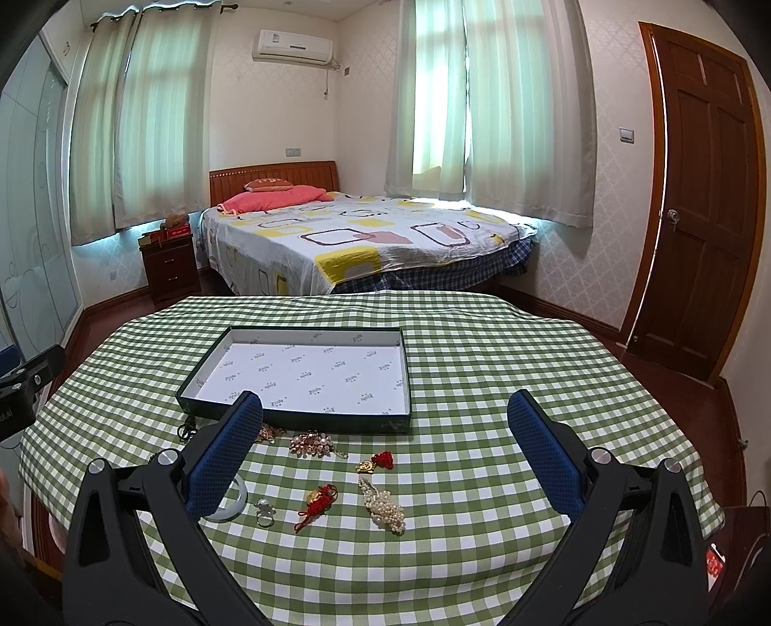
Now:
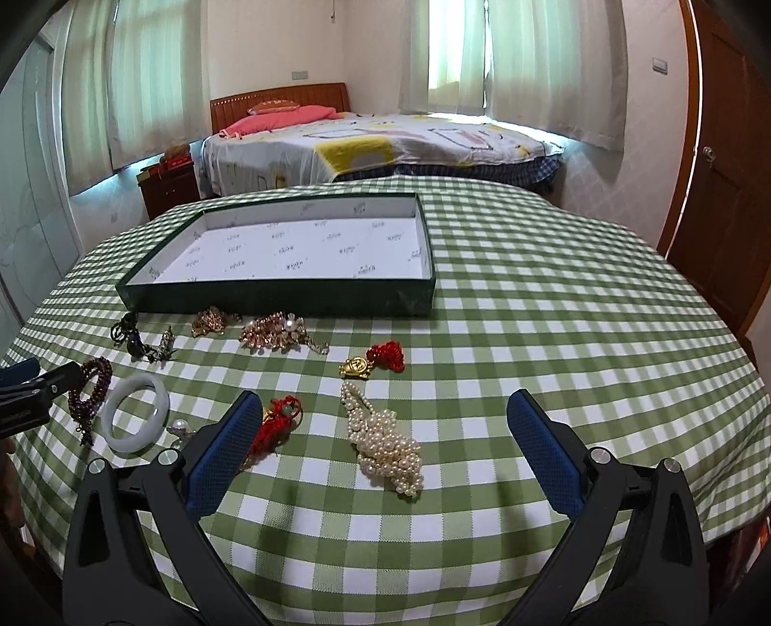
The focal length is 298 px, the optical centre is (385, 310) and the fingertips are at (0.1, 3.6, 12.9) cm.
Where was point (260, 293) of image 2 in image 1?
[298, 419]
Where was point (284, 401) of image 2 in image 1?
[326, 487]
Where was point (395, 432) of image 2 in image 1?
[390, 501]
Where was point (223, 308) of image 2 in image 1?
[271, 424]
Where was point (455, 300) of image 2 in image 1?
[425, 420]
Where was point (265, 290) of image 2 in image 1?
[302, 418]
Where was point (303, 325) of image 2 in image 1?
[330, 440]
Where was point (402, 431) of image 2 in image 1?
[393, 501]
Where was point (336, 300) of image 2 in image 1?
[349, 425]
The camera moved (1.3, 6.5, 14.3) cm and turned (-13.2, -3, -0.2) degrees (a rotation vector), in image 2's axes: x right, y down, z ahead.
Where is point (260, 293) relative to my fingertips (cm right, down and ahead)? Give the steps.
Same point in image 1: (298, 419)
Lens distortion: small
Corrected for the turn = (298, 419) rotated by (13.2, 3, 0.2) degrees = (319, 345)
Shift in x = 319 - 260 = 59 px
Pixels from centre = 319 - 385 = -66 px
Depth = (focal length * move right - pixels from centre * move ahead) / shift = (298 * 1.3 - (-66) * 14.3) / 59 = (387.4 - (-943.8)) / 59 = 1331.2 / 59 = 22.6 cm
Right of the camera ≈ -10.1 cm
Down from the camera ≈ -1.3 cm
From the fingertips = (right, down, depth) - fingertips = (-10.1, -1.3, 22.6) - (0.1, 3.6, 12.9) = (-10.2, -4.9, 9.7) cm
Between the fingers? no
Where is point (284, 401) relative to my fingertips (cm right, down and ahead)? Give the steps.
Same point in image 1: (326, 487)
Lens distortion: too large to triangulate
Depth ≈ 16.4 cm
Right of the camera ≈ -6.1 cm
Down from the camera ≈ 5.4 cm
From the fingertips = (right, down, depth) - fingertips = (-6.1, 5.4, 16.4) - (0.1, 3.6, 12.9) = (-6.2, 1.8, 3.5) cm
Between the fingers? no
